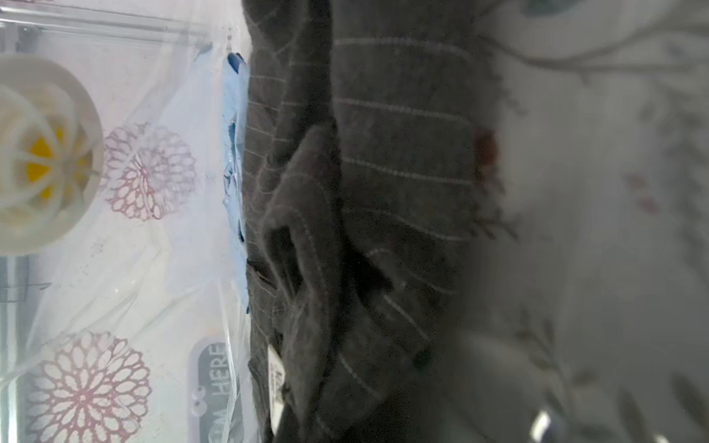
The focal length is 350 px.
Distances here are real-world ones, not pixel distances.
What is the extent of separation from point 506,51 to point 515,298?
0.173 feet

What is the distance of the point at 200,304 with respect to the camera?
0.627 metres

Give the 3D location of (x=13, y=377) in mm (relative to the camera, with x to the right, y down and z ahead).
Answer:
(-538, 230, 488)

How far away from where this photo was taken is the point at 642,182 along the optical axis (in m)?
0.061

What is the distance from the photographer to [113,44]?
0.584 metres

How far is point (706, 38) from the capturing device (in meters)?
0.053

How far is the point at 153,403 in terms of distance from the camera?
23.07 inches

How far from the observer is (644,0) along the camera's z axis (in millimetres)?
59

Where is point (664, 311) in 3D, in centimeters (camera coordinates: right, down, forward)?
(4.8, 1.3, 6.0)

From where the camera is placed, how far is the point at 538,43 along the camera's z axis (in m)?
0.075

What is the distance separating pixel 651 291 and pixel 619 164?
0.020 metres

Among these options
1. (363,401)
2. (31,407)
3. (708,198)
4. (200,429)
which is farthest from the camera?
(31,407)

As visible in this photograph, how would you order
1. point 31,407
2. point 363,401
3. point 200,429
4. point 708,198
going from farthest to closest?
point 31,407 > point 200,429 > point 363,401 > point 708,198

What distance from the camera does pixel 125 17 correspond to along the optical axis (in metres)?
0.568

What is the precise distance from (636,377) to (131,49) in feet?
2.550

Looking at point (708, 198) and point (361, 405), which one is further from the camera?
point (361, 405)

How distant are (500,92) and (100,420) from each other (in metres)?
0.748

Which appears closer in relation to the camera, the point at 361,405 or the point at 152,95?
the point at 361,405

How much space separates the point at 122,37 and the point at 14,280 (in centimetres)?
43.0

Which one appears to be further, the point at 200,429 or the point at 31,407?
the point at 31,407

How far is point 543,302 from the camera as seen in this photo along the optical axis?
0.078 m

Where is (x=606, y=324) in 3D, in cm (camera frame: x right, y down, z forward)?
(4.4, 1.7, 6.7)
